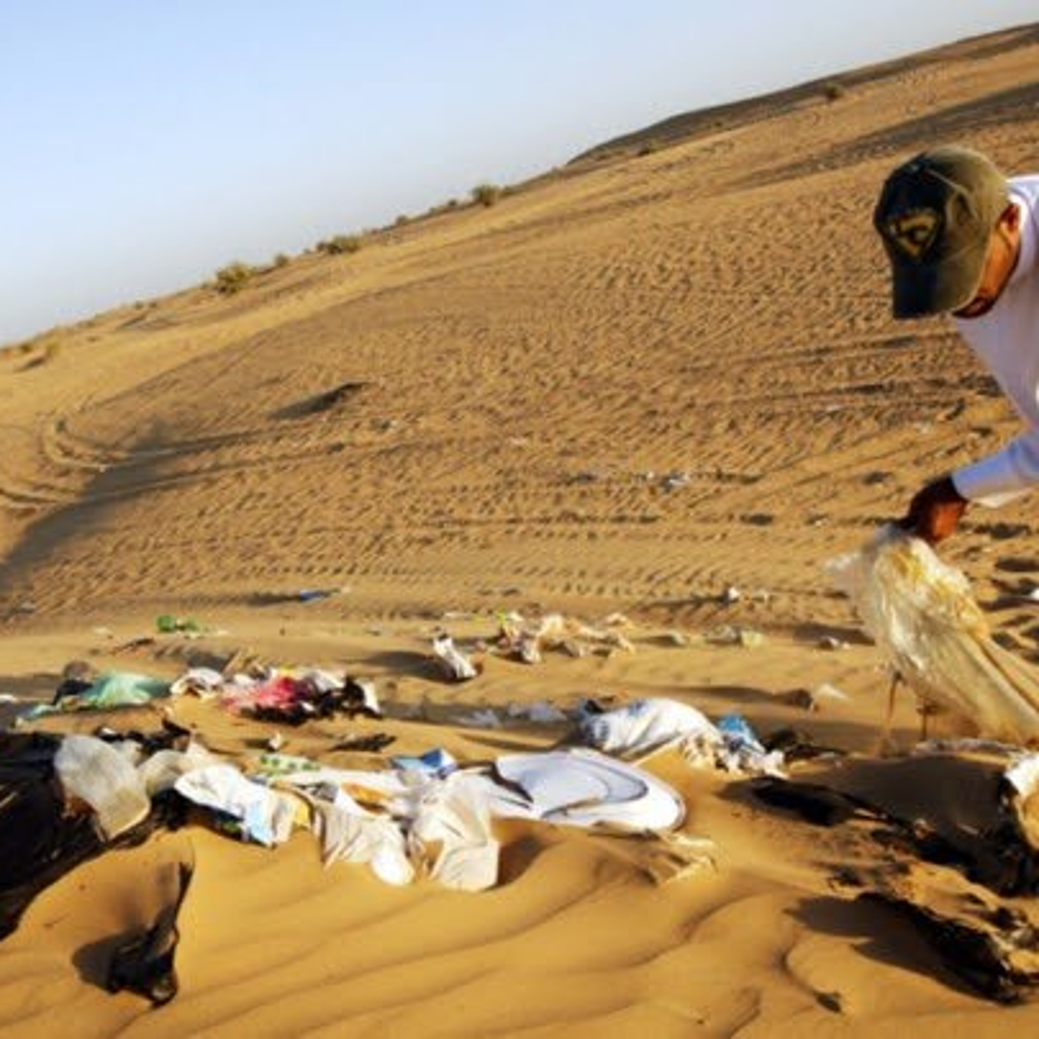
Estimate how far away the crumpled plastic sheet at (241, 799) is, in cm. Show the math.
Endpoints: (182, 772), (291, 833)
Real span: about 29.7 cm
Span in pixels = sqrt((291 - 182)^2 + (833 - 772)^2) = 125 px
Focal length: about 1420 px
Distance = focal length * real span / span in pixels = 1420 * 29.7 / 125 = 337.4 cm
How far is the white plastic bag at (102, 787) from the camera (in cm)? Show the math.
Endpoints: (64, 736), (141, 823)
Real span: about 26.5 cm
Span in pixels = sqrt((141 - 64)^2 + (823 - 736)^2) = 116 px
Distance = focal length * real span / span in pixels = 1420 * 26.5 / 116 = 324.4 cm
